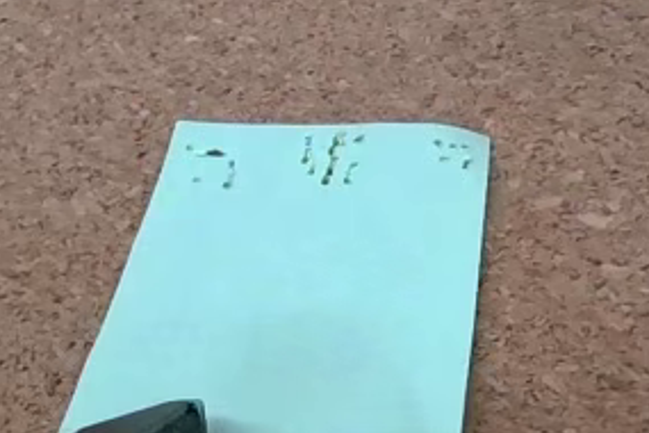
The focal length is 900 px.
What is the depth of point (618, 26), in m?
0.146
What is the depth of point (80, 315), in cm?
12.1
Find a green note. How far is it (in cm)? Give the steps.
Position in the image: (301, 365)
Endpoints: (95, 342), (467, 377)
Size in the image = sqrt((467 - 95)^2 + (377 - 342)^2) = 374 px
Actual size: about 4.9 cm
Distance = focal length * actual size / size in the image = 900 * 4.9 / 374 = 11.8 cm
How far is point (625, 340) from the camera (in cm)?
11.4
